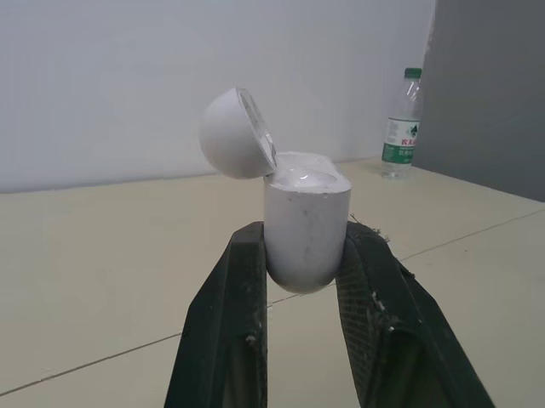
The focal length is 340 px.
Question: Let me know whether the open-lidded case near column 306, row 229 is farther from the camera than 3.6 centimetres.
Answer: yes

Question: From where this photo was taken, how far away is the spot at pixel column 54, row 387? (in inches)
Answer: I'd say 8.1 inches.

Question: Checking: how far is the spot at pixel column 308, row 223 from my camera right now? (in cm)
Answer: Close to 7.4 centimetres.

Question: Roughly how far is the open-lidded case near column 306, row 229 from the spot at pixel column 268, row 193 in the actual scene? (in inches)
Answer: roughly 0.5 inches

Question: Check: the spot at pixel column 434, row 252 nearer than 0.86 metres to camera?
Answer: yes

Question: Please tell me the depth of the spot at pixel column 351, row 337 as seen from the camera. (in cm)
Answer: Roughly 7.3 centimetres from the viewpoint.

